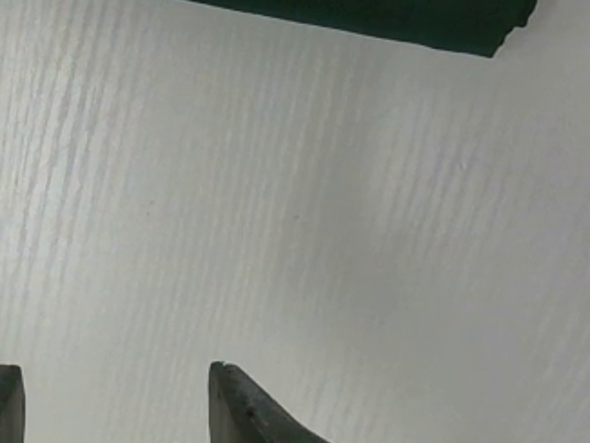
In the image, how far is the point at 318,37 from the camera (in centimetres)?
23.5

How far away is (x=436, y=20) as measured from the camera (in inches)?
8.57

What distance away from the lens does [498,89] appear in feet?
0.778

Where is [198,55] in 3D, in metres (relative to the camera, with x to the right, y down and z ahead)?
(-0.029, -0.049, 0.238)

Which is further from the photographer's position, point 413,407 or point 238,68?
point 413,407

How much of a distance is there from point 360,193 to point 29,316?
11.7 centimetres

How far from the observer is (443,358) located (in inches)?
10.03

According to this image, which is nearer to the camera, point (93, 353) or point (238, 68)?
point (238, 68)

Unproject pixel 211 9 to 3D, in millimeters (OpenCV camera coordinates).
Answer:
(-25, -62, 235)

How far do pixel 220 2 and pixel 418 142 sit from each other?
6.9 cm

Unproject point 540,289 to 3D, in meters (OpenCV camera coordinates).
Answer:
(0.070, 0.021, 0.249)

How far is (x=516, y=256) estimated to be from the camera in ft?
0.811

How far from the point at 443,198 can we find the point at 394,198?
1.4cm

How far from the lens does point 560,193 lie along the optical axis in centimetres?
24.3

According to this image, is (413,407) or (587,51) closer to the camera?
(587,51)

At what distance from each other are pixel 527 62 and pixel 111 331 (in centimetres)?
14.8

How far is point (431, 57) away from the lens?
23.5cm

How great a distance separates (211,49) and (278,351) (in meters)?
0.097

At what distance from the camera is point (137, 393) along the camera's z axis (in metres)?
0.263

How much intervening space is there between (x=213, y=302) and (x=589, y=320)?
4.34 inches

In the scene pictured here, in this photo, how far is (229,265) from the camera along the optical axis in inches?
9.90
